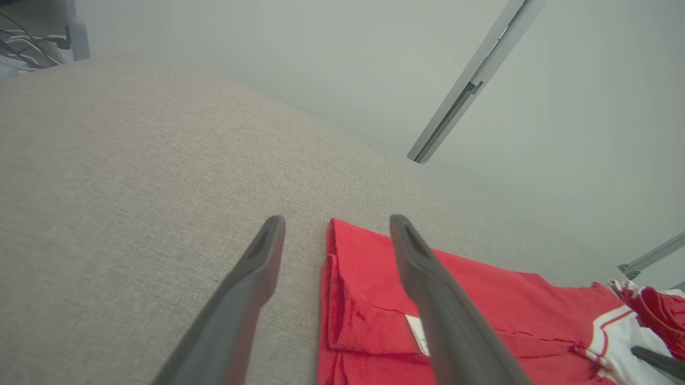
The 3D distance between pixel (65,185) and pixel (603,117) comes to 108.2 cm.
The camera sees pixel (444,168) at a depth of 84.1 cm.
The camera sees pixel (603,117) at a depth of 69.3 cm.
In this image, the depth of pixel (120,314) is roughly 14.7 cm.
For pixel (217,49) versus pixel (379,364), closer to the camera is pixel (379,364).
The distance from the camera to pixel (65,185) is 18.1 cm.
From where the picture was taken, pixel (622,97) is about 65.6 cm away.
